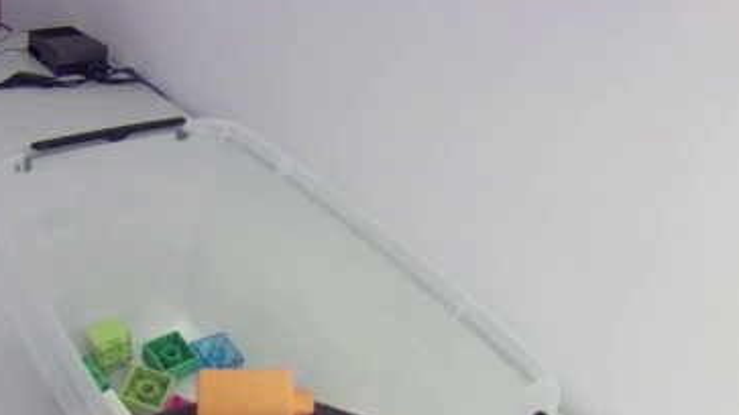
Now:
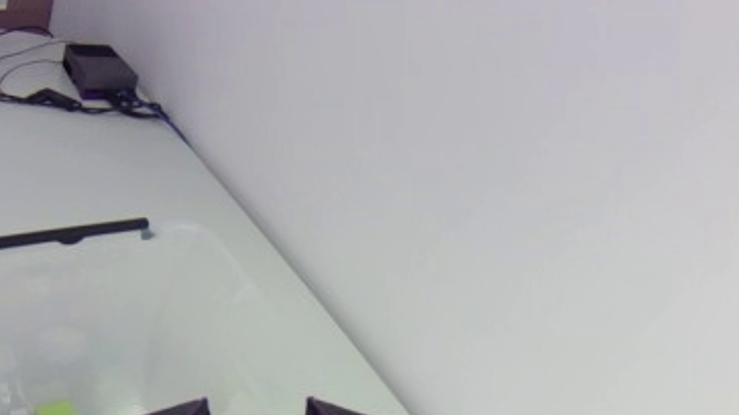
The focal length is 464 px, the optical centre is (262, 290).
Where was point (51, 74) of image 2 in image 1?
[20, 60]
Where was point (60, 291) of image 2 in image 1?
[107, 197]
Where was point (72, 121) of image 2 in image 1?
[51, 96]
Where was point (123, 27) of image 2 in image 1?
[79, 10]
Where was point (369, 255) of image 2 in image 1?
[368, 162]
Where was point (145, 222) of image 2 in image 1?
[182, 120]
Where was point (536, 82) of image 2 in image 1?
out of view
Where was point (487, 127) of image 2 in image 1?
[459, 26]
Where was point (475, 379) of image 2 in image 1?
[490, 255]
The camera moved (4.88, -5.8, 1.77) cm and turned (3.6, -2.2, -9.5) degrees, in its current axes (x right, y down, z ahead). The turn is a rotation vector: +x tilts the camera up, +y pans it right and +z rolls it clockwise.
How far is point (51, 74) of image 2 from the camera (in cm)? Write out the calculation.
Same point in image 1: (20, 60)
Lens distortion: too large to triangulate
Depth by eye ≈ 89.0 cm
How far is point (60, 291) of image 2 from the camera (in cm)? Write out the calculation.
Same point in image 1: (107, 197)
Lens distortion: too large to triangulate
Depth by eye ≈ 27.3 cm
